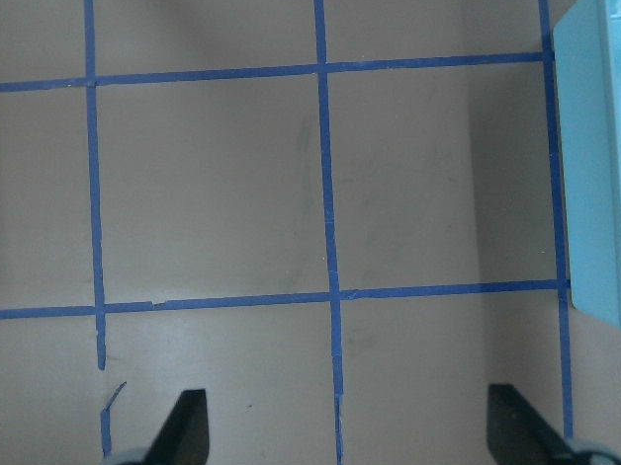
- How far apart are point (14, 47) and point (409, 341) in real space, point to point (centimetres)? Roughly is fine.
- 52 cm
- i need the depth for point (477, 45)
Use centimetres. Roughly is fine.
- 49 cm
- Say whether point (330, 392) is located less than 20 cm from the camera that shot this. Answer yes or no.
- no
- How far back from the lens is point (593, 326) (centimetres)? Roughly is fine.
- 48 cm
